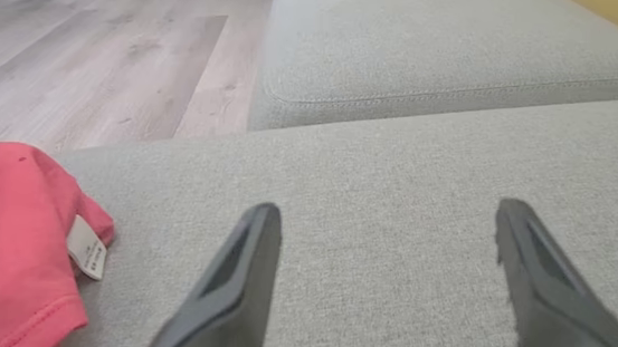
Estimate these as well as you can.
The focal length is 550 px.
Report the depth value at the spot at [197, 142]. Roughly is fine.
I'd say 0.50 meters.
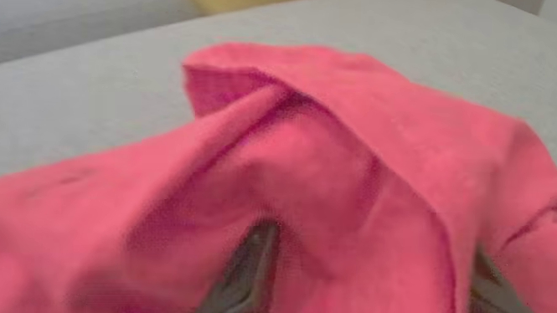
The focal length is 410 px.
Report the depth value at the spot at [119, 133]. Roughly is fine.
I'd say 0.24 meters.
